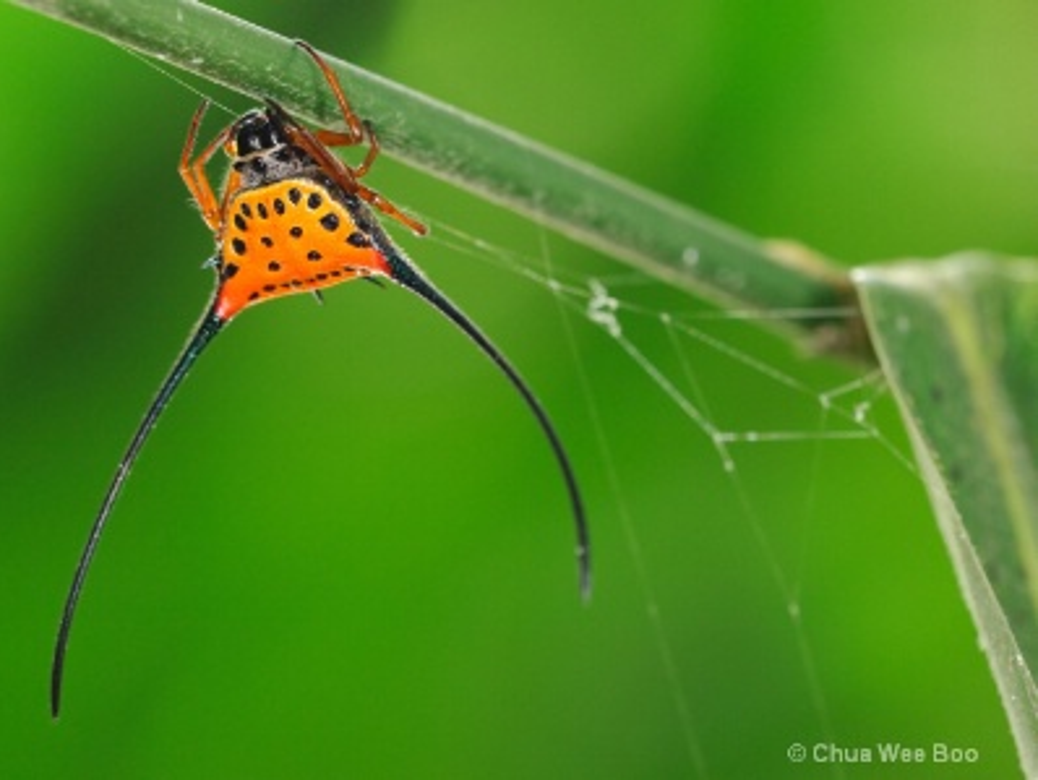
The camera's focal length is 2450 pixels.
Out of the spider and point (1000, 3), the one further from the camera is point (1000, 3).
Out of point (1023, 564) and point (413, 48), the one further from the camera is point (413, 48).
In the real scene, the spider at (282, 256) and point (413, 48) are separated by 4 cm, point to point.
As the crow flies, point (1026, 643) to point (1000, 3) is 5 cm.
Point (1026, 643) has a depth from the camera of 10 cm.
